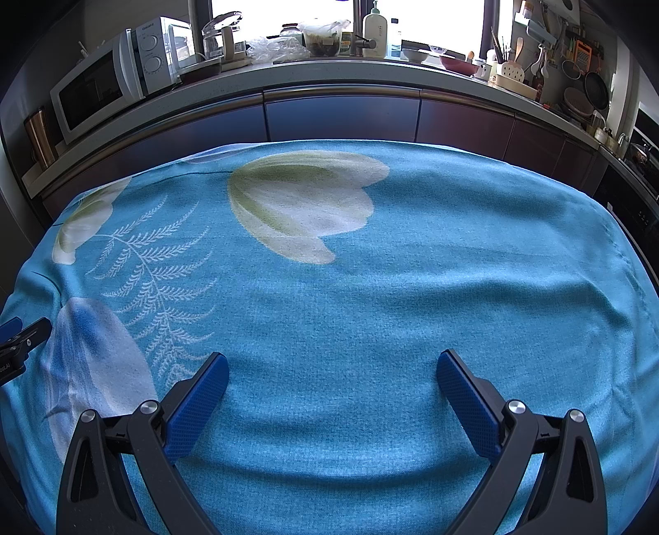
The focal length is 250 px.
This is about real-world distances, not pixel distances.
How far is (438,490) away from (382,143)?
0.265 m

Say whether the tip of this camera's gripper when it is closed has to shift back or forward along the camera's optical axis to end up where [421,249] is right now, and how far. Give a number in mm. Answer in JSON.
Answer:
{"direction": "forward", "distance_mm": 24}

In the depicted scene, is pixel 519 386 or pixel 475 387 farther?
pixel 519 386

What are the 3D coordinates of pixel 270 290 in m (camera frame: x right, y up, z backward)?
(-0.034, -0.003, -0.138)

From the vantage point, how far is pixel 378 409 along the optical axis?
100 mm

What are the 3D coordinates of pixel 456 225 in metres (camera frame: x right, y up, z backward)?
(0.092, 0.044, -0.166)

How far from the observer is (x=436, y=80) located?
389 mm

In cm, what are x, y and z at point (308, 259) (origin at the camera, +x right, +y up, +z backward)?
(-1.4, 1.6, -15.1)

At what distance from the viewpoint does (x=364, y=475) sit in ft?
0.269

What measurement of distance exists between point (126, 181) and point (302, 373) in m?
0.323

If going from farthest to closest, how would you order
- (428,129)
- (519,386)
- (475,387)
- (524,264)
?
(428,129)
(524,264)
(519,386)
(475,387)

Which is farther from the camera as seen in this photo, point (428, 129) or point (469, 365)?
point (428, 129)

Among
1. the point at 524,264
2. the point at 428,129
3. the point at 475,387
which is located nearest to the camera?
the point at 475,387

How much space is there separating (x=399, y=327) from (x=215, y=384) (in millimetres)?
92

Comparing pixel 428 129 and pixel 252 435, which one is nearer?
pixel 252 435

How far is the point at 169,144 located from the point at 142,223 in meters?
0.363

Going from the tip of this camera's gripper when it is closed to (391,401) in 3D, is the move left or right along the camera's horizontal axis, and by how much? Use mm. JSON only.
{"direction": "right", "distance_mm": 26}

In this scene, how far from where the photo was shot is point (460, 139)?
513mm

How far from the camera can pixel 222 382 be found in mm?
102

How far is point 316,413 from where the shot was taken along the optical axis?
3.92 inches

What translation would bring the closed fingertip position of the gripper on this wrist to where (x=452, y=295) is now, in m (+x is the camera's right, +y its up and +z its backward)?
(0.067, 0.031, -0.003)

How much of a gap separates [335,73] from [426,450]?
0.565m

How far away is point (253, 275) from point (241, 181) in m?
0.104

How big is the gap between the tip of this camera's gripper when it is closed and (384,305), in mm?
38

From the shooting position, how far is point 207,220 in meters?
0.177

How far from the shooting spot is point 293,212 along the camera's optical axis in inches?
6.91

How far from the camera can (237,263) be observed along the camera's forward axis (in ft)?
0.494
